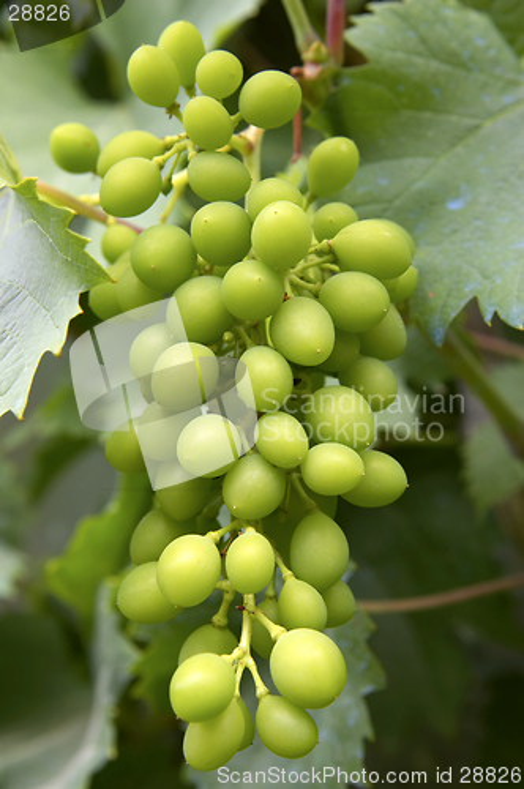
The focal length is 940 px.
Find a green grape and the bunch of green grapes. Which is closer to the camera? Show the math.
Green grape: at (308, 668), depth ≈ 19.6 cm
Bunch of green grapes: at (291, 376), depth ≈ 22.3 cm
Compare the depths: 19.6 < 22.3
Answer: green grape
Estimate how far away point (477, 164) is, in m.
0.316
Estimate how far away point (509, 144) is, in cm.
31.9
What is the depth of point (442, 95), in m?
0.323
